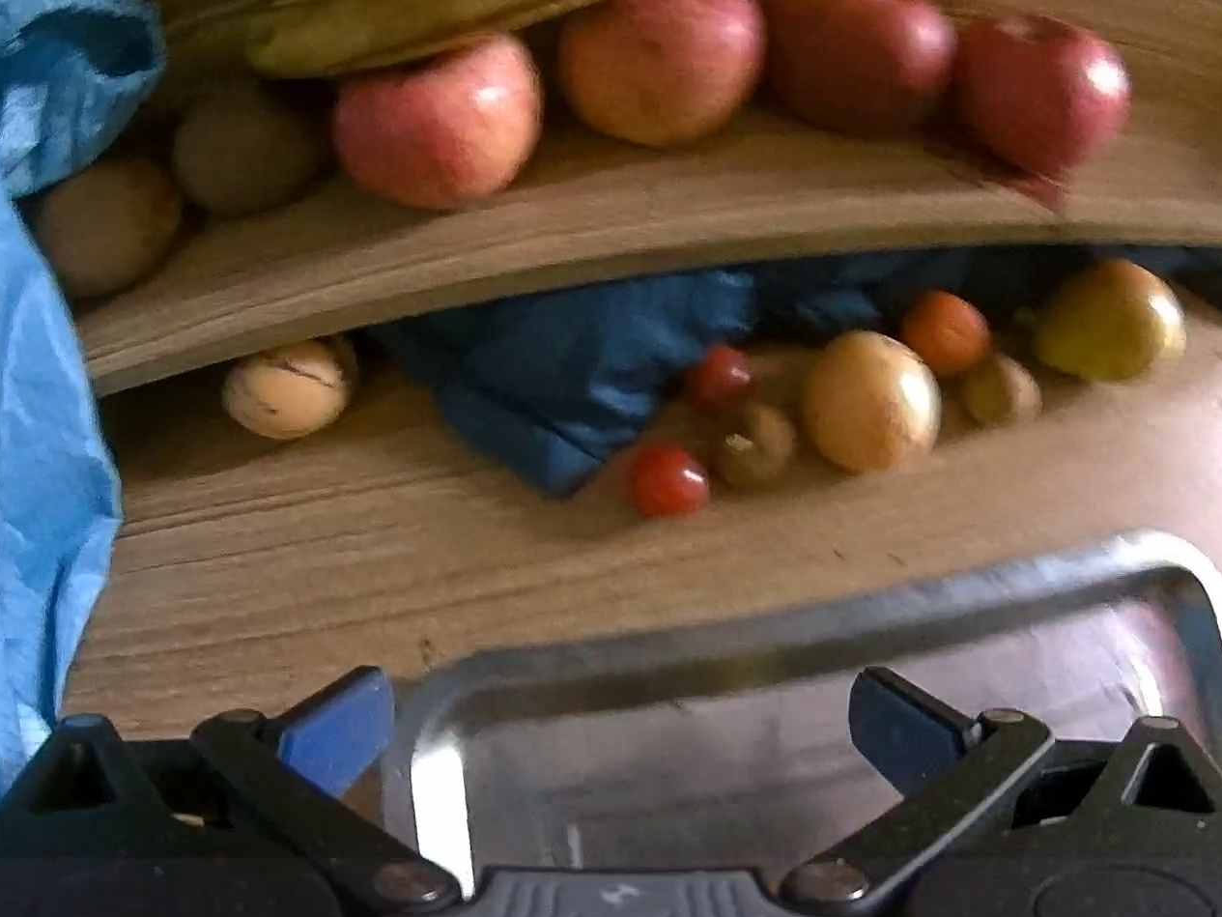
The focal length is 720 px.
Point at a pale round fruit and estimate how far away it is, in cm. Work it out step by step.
Location: (868, 399)
Endpoints: (870, 332), (870, 470)
Size in the image = 470 - 332 = 138 px
True size ≈ 4.6 cm
Depth = focal length × true size / size in the image = 720 × 4.6 / 138 = 24.0 cm
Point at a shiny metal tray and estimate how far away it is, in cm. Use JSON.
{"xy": [681, 748], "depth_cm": 20.7}
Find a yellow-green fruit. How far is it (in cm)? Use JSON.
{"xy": [1110, 320], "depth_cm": 22.3}
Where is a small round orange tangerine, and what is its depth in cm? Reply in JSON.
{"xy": [944, 329], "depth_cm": 23.9}
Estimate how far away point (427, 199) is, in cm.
20.0
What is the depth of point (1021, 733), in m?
0.086
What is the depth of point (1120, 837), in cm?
5.6
